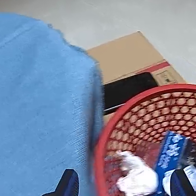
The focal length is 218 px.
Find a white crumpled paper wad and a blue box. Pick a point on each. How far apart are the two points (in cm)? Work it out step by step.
White crumpled paper wad: at (135, 180), depth ≈ 29.4 cm
Blue box: at (171, 152), depth ≈ 31.2 cm
Offset in the image plane ≈ 6.4 cm
Depth offset = 31.2 − 29.4 = 1.8 cm
Straight-line distance = √(offset in the image plane² + depth offset²) = √(6.4² + 1.8²) = 6.6 cm
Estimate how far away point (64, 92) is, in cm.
26.3
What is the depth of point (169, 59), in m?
1.144
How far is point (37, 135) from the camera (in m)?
0.235
